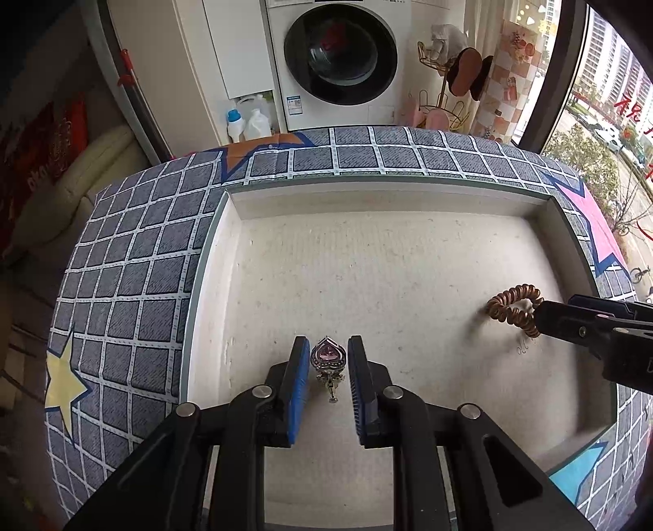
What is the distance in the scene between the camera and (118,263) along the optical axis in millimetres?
189

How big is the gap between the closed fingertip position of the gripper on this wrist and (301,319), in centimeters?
3.0

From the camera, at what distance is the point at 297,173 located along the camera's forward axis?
0.218m

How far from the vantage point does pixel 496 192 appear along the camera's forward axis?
0.165 metres

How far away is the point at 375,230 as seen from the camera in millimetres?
180

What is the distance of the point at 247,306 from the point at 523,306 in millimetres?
196

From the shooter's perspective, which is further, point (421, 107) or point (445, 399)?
point (421, 107)

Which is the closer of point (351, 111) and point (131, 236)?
point (131, 236)

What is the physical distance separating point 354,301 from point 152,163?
1.267 m

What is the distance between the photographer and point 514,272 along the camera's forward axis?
158mm

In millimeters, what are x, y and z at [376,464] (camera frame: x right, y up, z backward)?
(26, -102, -110)

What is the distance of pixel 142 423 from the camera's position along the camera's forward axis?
123 mm

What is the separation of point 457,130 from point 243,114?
3.463 feet

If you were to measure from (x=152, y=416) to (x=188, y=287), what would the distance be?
103mm

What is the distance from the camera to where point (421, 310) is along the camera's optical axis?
0.150 metres

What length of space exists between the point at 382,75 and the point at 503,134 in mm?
507

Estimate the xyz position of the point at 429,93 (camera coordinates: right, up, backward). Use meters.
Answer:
(0.508, 0.941, -0.945)

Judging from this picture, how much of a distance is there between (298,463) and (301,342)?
0.245 feet

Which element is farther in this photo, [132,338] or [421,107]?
[421,107]

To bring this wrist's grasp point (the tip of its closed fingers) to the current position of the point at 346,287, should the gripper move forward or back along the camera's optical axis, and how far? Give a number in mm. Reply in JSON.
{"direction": "forward", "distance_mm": 30}

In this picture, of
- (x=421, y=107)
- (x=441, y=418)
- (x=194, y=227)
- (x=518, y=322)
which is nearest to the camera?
(x=441, y=418)

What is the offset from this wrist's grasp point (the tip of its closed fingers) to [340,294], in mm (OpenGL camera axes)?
(7, 25, -28)

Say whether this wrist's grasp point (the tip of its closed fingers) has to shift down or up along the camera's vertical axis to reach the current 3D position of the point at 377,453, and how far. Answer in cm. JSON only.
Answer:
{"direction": "down", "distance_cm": 6.1}

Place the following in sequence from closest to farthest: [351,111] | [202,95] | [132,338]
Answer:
[132,338] → [202,95] → [351,111]

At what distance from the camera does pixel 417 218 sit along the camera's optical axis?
0.184 m

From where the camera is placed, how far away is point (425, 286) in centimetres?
15.7

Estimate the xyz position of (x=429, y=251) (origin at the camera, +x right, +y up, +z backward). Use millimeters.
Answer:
(72, 20, -170)
